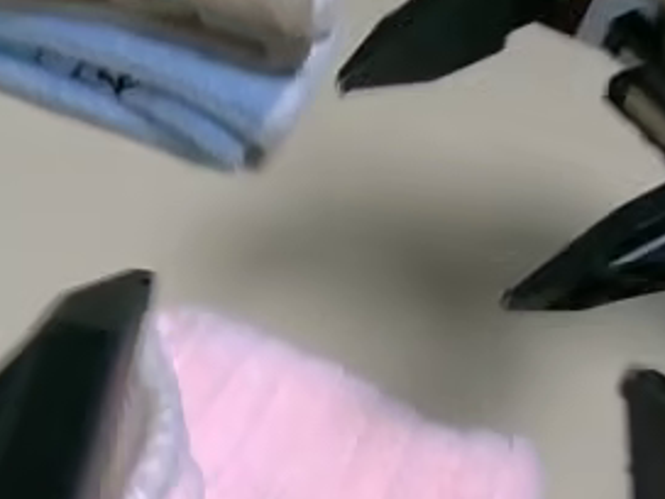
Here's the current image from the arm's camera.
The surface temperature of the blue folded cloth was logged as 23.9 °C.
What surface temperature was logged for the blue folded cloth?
23.9 °C

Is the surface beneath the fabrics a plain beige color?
Yes, the surface is a plain beige.

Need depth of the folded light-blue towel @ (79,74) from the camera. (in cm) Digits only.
36.6

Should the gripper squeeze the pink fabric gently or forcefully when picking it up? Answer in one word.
Gently

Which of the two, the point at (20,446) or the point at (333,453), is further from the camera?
point at (333,453)

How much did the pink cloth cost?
I can't tell the price of the pink cloth from a photo.

